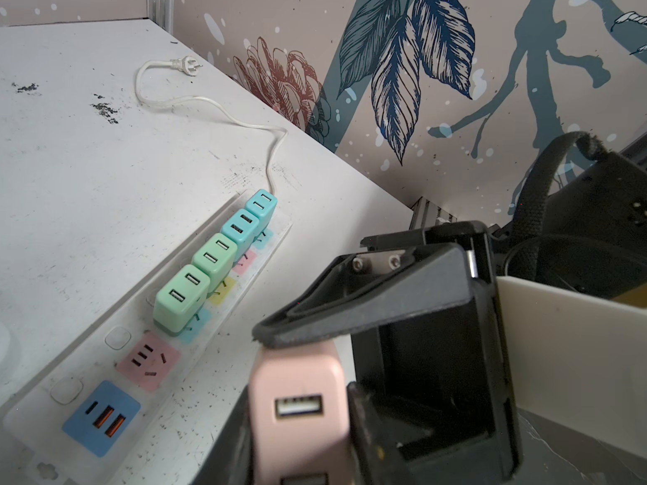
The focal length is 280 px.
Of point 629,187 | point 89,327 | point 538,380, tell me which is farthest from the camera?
point 89,327

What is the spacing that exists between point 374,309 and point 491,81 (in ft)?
1.753

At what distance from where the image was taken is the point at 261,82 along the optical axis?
0.630 m

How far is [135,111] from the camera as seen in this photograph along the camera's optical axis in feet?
1.336

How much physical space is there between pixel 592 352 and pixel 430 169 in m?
0.551

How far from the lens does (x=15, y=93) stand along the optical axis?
1.087ft

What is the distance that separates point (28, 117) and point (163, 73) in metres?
0.241

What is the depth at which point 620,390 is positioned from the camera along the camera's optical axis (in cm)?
9.4

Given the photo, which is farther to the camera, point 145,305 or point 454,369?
point 145,305

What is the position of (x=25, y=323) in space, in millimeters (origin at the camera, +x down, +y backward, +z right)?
(63, -215, -250)

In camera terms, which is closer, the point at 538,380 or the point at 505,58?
the point at 538,380

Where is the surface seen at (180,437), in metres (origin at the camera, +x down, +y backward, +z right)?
(0.150, -0.225, -0.119)

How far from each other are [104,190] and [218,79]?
363 mm

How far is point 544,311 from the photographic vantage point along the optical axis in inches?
4.33

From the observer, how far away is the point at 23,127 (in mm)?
310

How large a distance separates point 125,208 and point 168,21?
0.569 metres

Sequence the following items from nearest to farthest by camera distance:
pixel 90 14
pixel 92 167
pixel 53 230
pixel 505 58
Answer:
1. pixel 53 230
2. pixel 92 167
3. pixel 505 58
4. pixel 90 14

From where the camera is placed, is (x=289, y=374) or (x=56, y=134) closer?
(x=289, y=374)

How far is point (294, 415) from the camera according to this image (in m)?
0.073

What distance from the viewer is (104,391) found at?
19.6cm

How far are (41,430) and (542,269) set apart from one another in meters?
0.320

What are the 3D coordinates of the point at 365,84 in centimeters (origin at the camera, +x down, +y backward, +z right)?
(-28.9, -54.9, 8.0)

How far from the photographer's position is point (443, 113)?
532 millimetres
